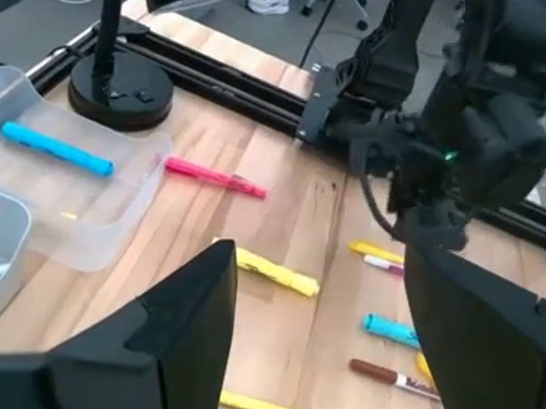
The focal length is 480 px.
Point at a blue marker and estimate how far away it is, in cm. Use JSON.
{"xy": [15, 132], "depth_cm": 49.3}
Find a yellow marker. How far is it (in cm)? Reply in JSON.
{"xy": [245, 403], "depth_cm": 39.7}
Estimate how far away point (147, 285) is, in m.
0.449
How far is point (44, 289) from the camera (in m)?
0.413
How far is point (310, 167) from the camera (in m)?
0.646
